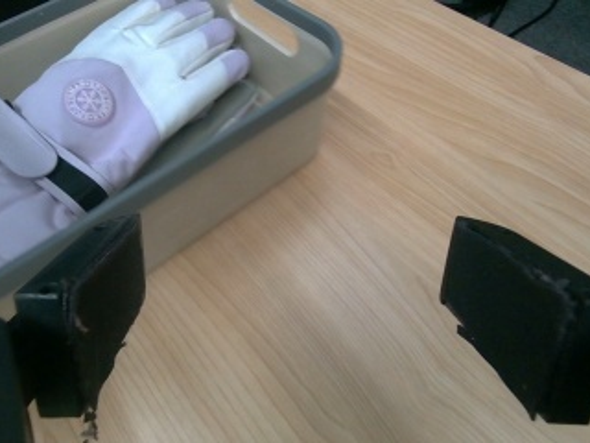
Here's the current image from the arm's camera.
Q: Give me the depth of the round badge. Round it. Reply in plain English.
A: The estimated depth of the round badge from the camera is 25 cm.
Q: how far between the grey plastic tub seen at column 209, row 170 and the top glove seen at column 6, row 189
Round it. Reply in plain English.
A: The distance from the grey plastic tub seen at column 209, row 170 to the top glove seen at column 6, row 189 is 11 cm.
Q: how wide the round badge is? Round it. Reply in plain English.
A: The physical width of the round badge comes out to 3 cm.
